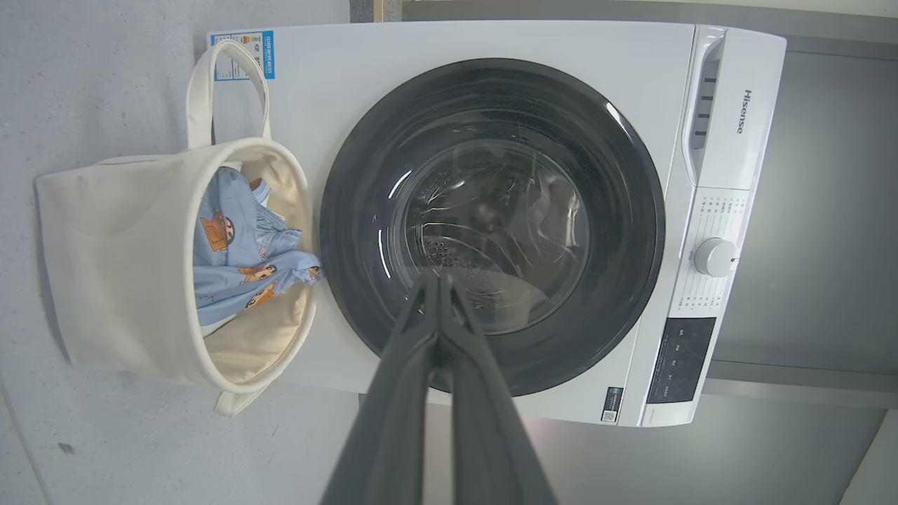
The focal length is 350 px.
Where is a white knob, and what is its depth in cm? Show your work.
Position in the image: (714, 257)
Edges: (708, 275), (719, 238)
Apparent size = √((719 − 708)² + (275 − 238)²) = 39 px
Real size ≈ 5.3 cm
Distance from the camera = focal length × real size ÷ apparent size = 350 × 5.3 ÷ 39 = 47.6 cm
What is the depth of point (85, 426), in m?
0.404
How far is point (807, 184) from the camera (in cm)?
109.9
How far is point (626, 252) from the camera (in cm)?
47.1
